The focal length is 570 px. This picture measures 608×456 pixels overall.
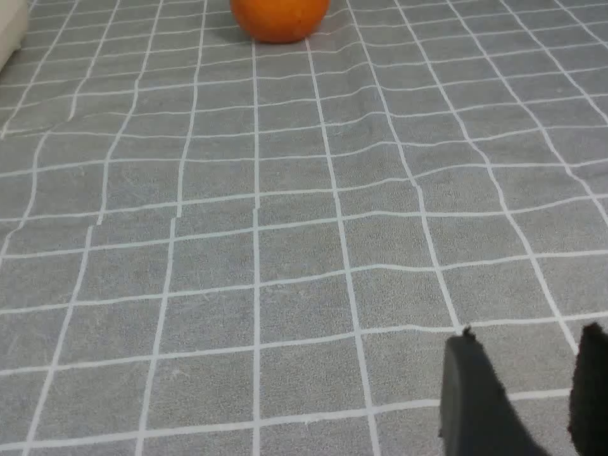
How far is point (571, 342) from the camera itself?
0.26 meters

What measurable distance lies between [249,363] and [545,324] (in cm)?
14.1

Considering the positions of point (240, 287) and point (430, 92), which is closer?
point (240, 287)

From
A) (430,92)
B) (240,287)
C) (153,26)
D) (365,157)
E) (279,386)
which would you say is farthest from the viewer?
(153,26)

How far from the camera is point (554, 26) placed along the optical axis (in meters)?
0.51

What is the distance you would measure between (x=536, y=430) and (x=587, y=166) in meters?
0.19

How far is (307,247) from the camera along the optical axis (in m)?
0.32

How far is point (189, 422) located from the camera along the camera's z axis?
0.25 metres

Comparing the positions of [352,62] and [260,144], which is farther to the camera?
[352,62]

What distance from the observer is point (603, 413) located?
0.313 feet

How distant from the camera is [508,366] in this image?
254 millimetres

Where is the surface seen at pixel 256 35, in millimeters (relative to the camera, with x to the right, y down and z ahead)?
(-42, -171, 517)

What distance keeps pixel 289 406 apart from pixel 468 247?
13.3 centimetres

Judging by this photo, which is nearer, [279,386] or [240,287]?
[279,386]

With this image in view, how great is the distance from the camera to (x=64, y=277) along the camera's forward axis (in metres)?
0.32

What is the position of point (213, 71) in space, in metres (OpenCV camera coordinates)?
(-0.078, -0.134, 0.495)

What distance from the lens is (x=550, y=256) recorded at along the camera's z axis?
30.1 centimetres

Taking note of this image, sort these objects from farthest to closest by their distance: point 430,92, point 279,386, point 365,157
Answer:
point 430,92
point 365,157
point 279,386

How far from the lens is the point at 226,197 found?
1.187ft

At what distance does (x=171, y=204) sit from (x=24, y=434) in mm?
158

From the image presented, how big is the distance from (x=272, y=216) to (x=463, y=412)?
0.868ft

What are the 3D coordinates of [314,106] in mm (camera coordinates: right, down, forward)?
(8, -94, 442)
